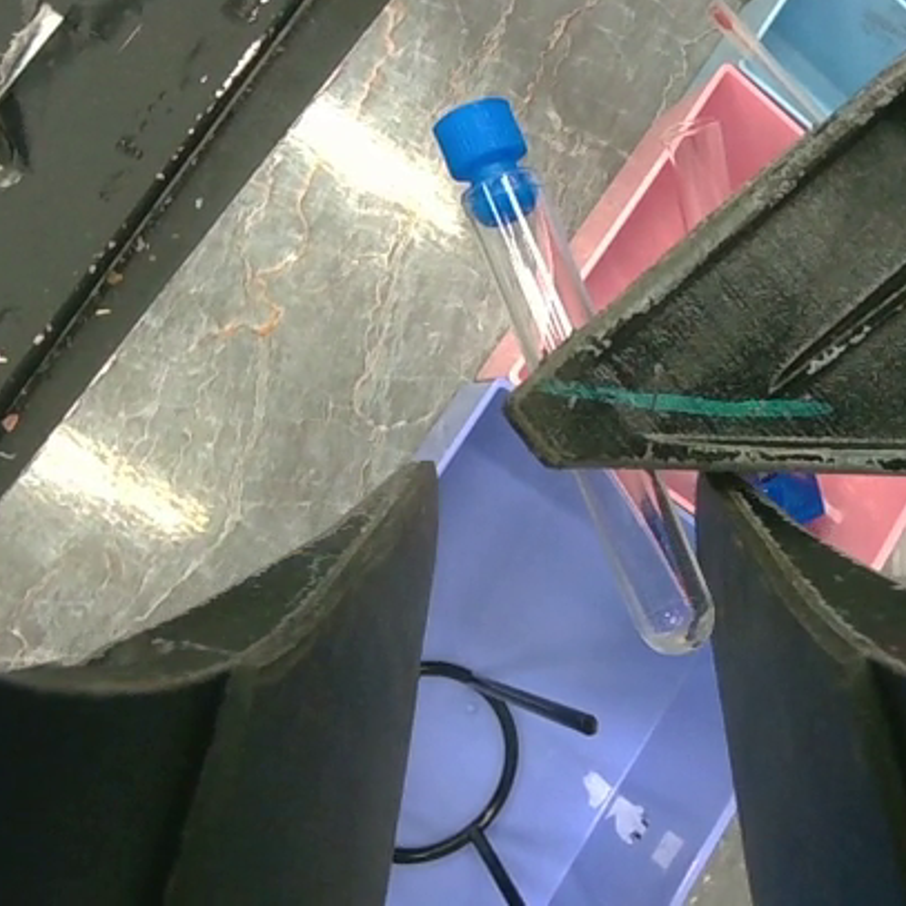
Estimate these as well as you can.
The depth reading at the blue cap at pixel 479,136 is 132 millimetres.
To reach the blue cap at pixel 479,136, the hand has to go left.
